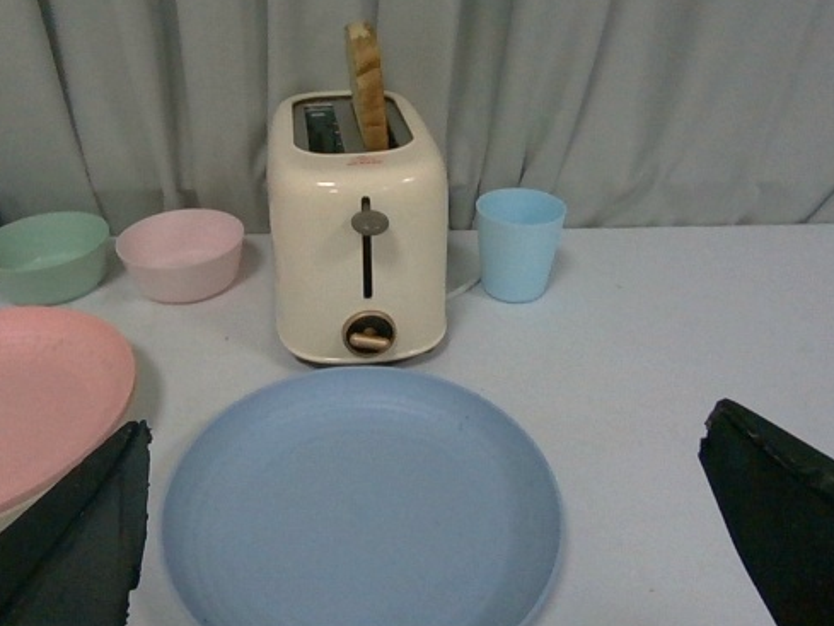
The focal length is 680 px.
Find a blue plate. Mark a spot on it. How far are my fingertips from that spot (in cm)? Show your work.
Where the fingertips would meet: at (396, 425), depth ≈ 10.0 cm
Blue plate: at (362, 515), depth ≈ 39.6 cm
Forward = object depth - fingertip depth = 39.6 - 10.0 = 29.6 cm
Right of the fingertips ≈ 0.3 cm
Down from the fingertips ≈ 12.0 cm
Distance = sqrt(forward^2 + right^2 + down^2) = sqrt(29.6^2 + 0.3^2 + 12.0^2) = 31.9 cm
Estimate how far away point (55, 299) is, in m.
0.607
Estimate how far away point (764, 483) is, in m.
0.084
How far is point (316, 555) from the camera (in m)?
0.373
